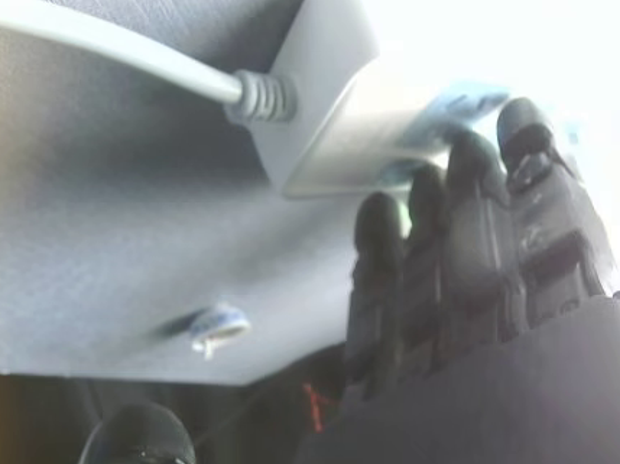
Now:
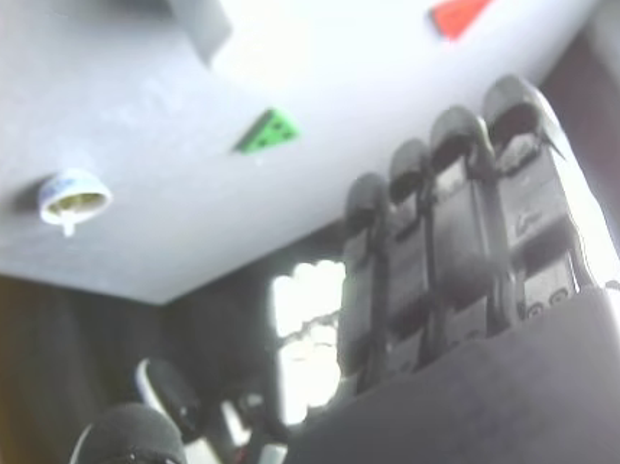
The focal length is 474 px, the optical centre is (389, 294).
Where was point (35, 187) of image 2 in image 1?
[188, 319]
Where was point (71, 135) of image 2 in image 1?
[232, 282]
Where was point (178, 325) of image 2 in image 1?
[260, 406]
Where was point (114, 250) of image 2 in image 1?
[227, 352]
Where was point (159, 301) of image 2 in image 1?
[245, 382]
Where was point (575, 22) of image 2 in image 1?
out of view
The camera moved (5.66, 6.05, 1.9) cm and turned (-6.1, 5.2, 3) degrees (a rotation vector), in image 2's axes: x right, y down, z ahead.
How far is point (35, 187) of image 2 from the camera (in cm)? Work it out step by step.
In image 1: (188, 319)
Lens distortion: small
Corrected for the turn = (188, 319) rotated by (6.1, -5.2, -3) degrees = (136, 281)
Shift in x = 136 - 35 = 101 px
Pixels from centre = 136 - 389 = -253 px
Depth = (focal length × move right - pixels from centre × move ahead) / shift = (474 × 5.66 - (-253) × 1.9) / 101 = (2682.84 - (-480.7)) / 101 = 3163.54 / 101 = 31.3 cm
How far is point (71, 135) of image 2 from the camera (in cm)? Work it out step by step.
In image 1: (232, 282)
Lens distortion: small
Corrected for the turn = (232, 282) rotated by (6.1, -5.2, -3) degrees = (179, 240)
Shift in x = 179 - 71 = 108 px
Pixels from centre = 179 - 389 = -210 px
Depth = (focal length × move right - pixels from centre × move ahead) / shift = (474 × 5.66 - (-210) × 1.9) / 108 = (2682.84 - (-399)) / 108 = 3081.84 / 108 = 28.5 cm
